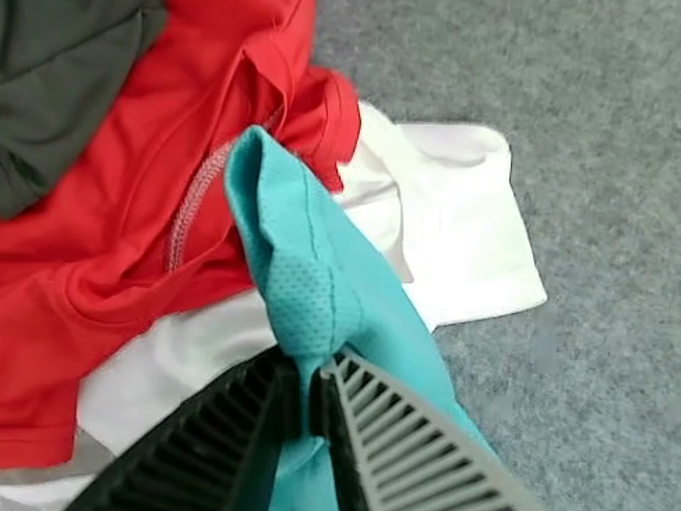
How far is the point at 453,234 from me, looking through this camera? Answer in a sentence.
It's roughly 11.8 inches from the lens.
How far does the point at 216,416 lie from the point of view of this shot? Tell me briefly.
Somewhere near 4.1 inches.
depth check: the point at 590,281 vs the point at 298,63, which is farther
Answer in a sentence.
The point at 590,281 is the more distant one.
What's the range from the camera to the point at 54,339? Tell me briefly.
Depth: 8.9 inches.
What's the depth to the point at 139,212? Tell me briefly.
Somewhere near 9.4 inches.
